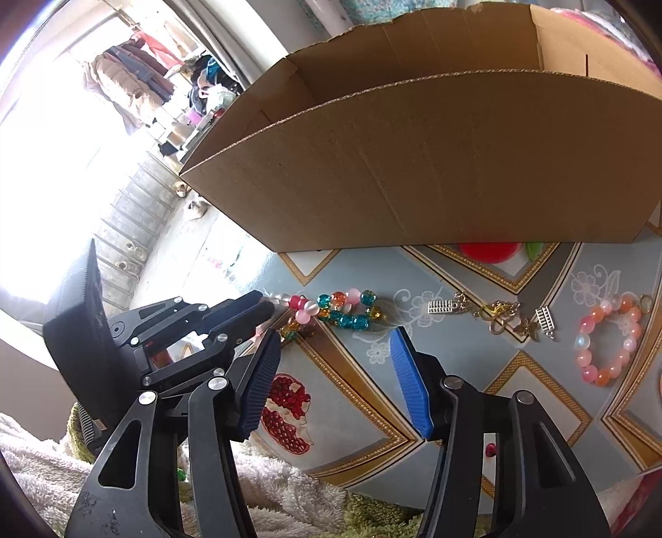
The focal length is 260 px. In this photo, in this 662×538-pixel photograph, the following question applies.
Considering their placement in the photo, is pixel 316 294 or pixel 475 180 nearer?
pixel 475 180

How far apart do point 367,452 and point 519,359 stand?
10.4cm

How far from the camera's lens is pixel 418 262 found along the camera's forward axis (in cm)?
16.6

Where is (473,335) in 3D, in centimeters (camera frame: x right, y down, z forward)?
(7.7, 3.6, 12.9)

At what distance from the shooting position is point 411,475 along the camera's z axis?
10.6 centimetres

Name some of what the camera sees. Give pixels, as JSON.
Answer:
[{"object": "pink bead bracelet", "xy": [608, 339]}]

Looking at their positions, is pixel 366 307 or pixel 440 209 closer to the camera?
pixel 440 209

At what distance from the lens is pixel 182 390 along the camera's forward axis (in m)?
0.098

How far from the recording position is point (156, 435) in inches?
1.76

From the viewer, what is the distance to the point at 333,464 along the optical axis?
12.9 cm

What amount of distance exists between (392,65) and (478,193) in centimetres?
21.6

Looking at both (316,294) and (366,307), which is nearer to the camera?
(366,307)

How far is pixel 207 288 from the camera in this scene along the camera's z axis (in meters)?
0.273

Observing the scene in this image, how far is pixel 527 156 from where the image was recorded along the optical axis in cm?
7.6

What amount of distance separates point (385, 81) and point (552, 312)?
0.280 metres

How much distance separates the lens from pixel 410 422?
123mm

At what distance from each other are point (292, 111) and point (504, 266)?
0.884ft

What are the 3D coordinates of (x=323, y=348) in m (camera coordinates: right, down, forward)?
(-0.011, 0.053, 0.171)
